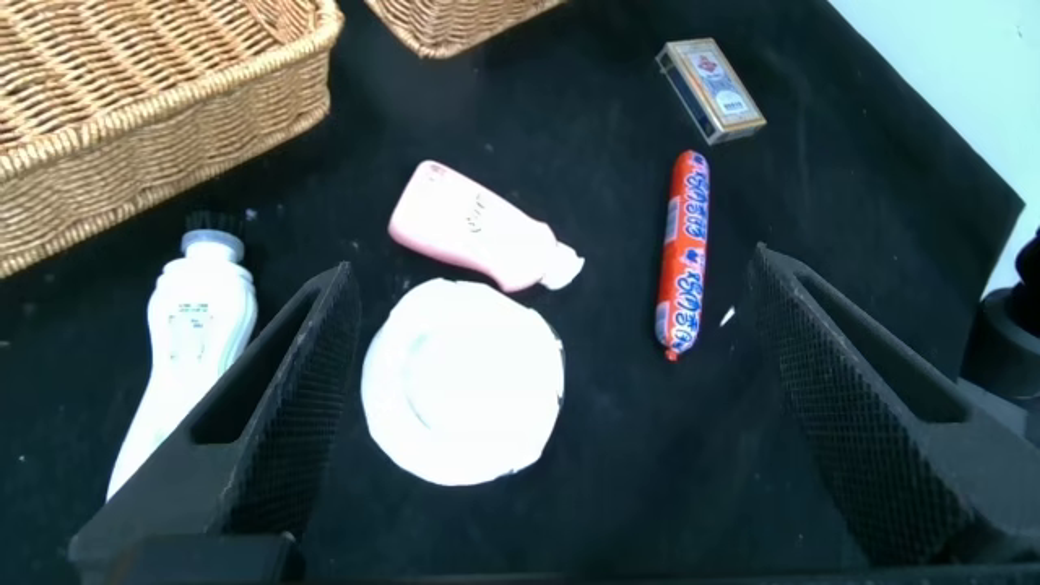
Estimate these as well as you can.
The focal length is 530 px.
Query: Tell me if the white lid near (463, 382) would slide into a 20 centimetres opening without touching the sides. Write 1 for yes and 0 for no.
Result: 1
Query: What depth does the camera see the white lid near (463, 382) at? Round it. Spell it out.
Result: twenty-six centimetres
